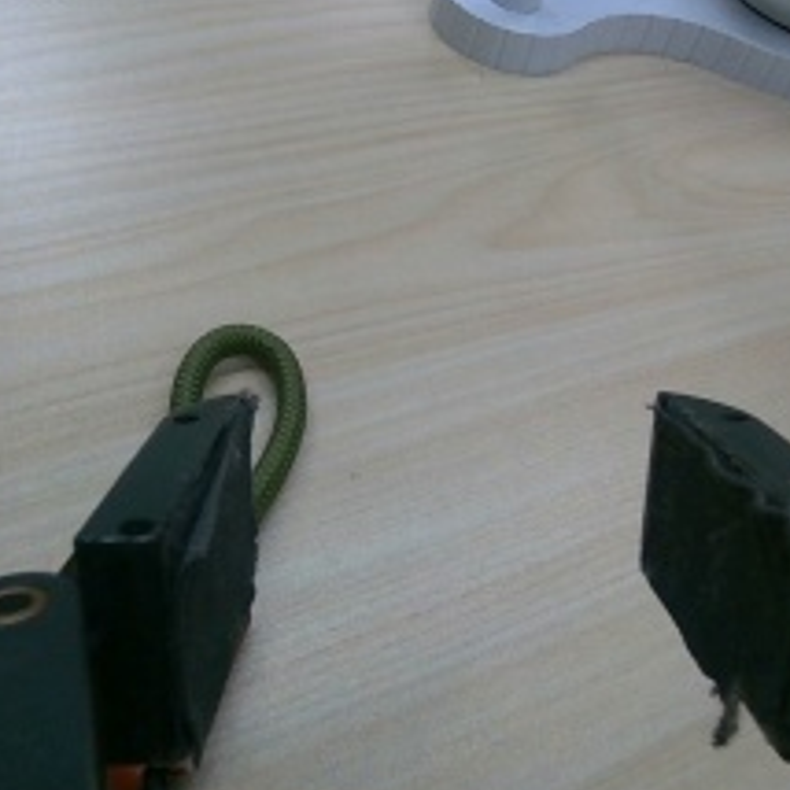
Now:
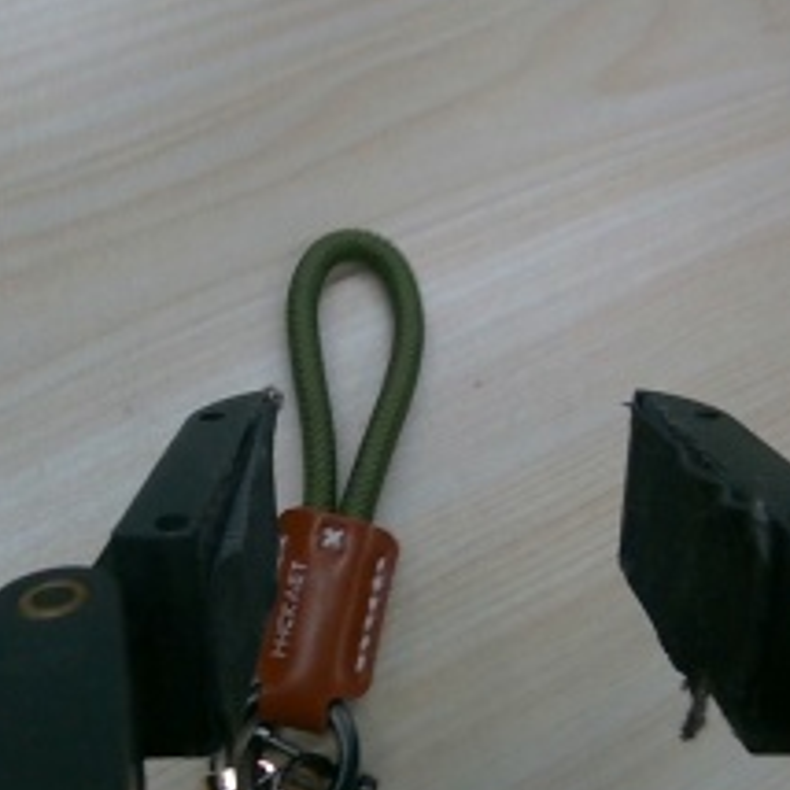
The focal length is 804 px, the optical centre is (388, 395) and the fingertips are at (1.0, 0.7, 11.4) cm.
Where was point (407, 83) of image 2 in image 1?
[316, 222]
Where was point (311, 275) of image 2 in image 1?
[203, 359]
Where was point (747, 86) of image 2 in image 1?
[623, 255]
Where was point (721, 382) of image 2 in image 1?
[600, 494]
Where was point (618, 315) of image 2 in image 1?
[499, 427]
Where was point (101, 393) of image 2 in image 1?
out of view
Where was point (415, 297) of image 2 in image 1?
[301, 390]
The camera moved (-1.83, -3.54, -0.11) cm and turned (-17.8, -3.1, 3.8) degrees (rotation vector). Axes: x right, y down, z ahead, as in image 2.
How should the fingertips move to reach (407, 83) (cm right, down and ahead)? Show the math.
In image 1: (316, 222)
Lens distortion: small
Corrected for the turn = (316, 222) rotated by (17.8, 3.1, -3.8) degrees = (332, -62)
Shift in y = -62 − 83 = -145 px
Pixels from centre = -62 − 395 = -457 px
Depth = (focal length × move down − pixels from centre × move ahead) / shift = (804 × (-3.54) − (-457) × (-0.11)) / (-145) = (-2846.16 − 50.27) / (-145) = -2896.43 / (-145) = 20.0 cm
Right of the camera = (x − centre x) × depth / focal length = (407 − 388) × 20.0 / 804 = 0.5 cm
Down from the camera = (y − centre y) × depth / focal length = (83 − 395) × 20.0 / 804 = -7.8 cm
From the fingertips = (right, down, depth) − fingertips = (0.5, -7.8, 20.0) − (1.0, 0.7, 11.4) = (-0.5, -8.5, 8.6) cm
Would closing now pinch that exact spot? no
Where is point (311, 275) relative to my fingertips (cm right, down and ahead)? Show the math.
In image 1: (203, 359)
Lens distortion: small
Corrected for the turn = (203, 359) rotated by (17.8, 3.1, -3.8) degrees = (228, 111)
Shift in y = 111 − 275 = -164 px
Pixels from centre = 111 − 395 = -284 px
Depth = (focal length × move down − pixels from centre × move ahead) / shift = (804 × (-3.54) − (-284) × (-0.11)) / (-164) = (-2846.16 − 31.24) / (-164) = -2877.4 / (-164) = 17.5 cm
Right of the camera = (x − centre x) × depth / focal length = (311 − 388) × 17.5 / 804 = -1.7 cm
Down from the camera = (y − centre y) × depth / focal length = (275 − 395) × 17.5 / 804 = -2.6 cm
From the fingertips = (right, down, depth) − fingertips = (-1.7, -2.6, 17.5) − (1.0, 0.7, 11.4) = (-2.7, -3.3, 6.1) cm
Would closing now pinch that exact spot? no
